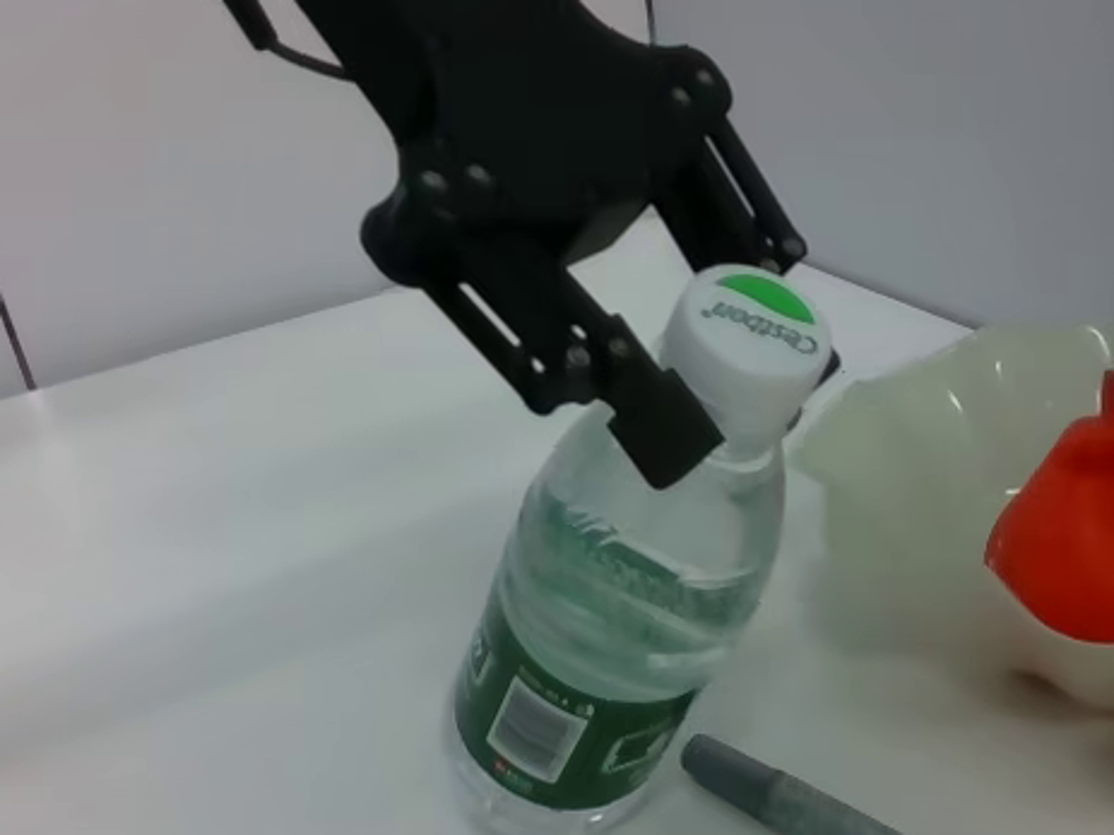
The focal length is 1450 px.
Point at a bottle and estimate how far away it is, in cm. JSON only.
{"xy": [629, 585], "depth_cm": 33.3}
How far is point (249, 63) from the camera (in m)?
0.791
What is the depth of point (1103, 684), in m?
0.389
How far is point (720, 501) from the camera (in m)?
0.324
